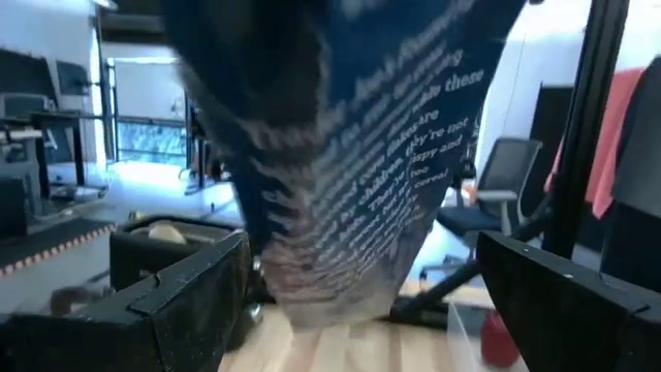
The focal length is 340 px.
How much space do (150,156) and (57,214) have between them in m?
1.580

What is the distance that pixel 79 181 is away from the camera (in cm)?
377.2

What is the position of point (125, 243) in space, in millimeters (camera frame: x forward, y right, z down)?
(481, -301, 79)

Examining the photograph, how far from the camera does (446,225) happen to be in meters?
2.418

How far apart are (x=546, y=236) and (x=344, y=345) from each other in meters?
0.366

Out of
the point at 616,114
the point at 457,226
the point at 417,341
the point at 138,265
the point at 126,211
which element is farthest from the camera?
the point at 126,211

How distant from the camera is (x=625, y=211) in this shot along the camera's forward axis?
2.618 metres

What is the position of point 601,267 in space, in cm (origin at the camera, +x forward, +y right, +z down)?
(281.7, 228.4, 66.3)

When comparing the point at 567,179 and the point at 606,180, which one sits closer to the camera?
the point at 567,179

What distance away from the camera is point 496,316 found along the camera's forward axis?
0.497m

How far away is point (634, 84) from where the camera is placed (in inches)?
107.49

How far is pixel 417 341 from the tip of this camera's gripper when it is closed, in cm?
51.4

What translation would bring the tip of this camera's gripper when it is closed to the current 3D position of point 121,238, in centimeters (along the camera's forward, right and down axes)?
(37.5, -32.0, 5.2)

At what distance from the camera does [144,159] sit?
14.986ft

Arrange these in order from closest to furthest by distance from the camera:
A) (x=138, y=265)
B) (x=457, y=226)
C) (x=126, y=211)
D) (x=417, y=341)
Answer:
(x=138, y=265)
(x=417, y=341)
(x=457, y=226)
(x=126, y=211)

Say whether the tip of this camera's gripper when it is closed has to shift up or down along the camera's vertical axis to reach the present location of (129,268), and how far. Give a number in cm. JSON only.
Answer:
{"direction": "down", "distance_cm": 9.6}

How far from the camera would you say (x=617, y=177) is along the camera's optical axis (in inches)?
108.78

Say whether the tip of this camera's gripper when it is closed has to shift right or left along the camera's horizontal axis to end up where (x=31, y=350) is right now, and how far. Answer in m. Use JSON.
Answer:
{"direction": "left", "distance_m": 0.045}

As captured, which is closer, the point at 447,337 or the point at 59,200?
the point at 447,337

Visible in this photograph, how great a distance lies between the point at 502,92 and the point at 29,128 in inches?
178.92

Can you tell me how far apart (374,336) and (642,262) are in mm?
2839

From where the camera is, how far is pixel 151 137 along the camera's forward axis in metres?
4.514

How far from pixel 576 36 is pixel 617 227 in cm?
194.2

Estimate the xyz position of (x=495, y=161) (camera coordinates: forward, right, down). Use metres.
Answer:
(2.337, 1.135, -0.193)

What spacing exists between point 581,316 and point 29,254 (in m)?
3.311

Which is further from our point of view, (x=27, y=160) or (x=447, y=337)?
(x=27, y=160)

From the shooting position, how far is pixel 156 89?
14.404 ft
